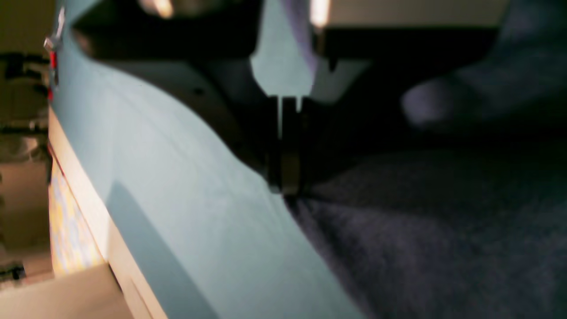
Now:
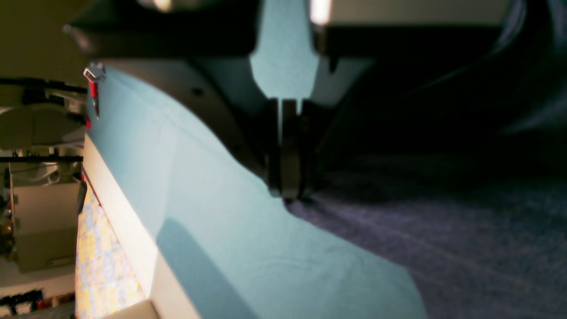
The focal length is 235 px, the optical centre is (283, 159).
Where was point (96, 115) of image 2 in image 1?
[56, 85]
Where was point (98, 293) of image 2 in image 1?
[69, 260]
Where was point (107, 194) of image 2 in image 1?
[69, 165]
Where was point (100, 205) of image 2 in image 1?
[63, 176]
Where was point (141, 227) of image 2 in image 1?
[95, 195]
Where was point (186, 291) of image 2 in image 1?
[130, 247]
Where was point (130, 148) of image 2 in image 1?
[83, 120]
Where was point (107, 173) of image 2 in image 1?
[68, 144]
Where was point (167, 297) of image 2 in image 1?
[117, 255]
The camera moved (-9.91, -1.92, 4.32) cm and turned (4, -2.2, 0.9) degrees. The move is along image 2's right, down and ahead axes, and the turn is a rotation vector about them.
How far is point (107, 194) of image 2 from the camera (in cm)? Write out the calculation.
In image 1: (69, 165)
Lens distortion: small
Corrected for the turn = (69, 165) rotated by (-4, 2.2, -0.9) degrees = (84, 184)
Parallax in x = 84 - 107 = -23 px
Pixels from centre = 84 - 283 = -199 px
Depth = (focal length · move right - pixels from centre · move ahead) / parallax = (235 · (-9.91) - (-199) · 4.32) / (-23) = (-2328.85 - (-859.68)) / (-23) = -1469.17 / (-23) = 63.9 cm
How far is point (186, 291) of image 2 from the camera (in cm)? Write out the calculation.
In image 1: (130, 247)
Lens distortion: small
Corrected for the turn = (130, 247) rotated by (-4, 2.2, -0.9) degrees = (140, 266)
Parallax in x = 140 - 186 = -46 px
Pixels from centre = 140 - 283 = -143 px
Depth = (focal length · move right - pixels from centre · move ahead) / parallax = (235 · (-9.91) - (-143) · 4.32) / (-46) = (-2328.85 - (-617.76)) / (-46) = -1711.09 / (-46) = 37.2 cm
